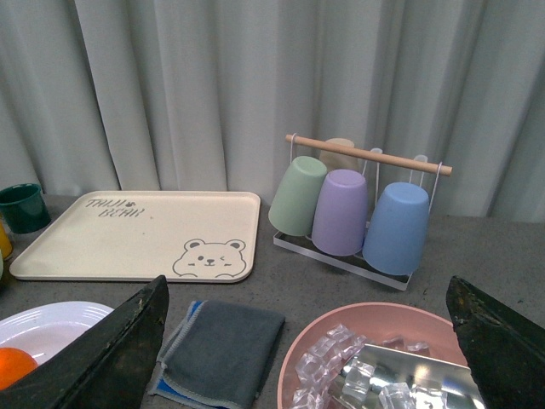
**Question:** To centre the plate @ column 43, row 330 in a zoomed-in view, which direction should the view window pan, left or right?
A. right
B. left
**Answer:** B. left

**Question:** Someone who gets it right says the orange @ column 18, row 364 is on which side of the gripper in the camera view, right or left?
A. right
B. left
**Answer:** B. left

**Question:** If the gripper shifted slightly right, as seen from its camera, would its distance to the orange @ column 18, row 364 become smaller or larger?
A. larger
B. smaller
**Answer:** A. larger

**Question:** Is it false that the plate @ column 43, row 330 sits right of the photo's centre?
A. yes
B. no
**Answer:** A. yes

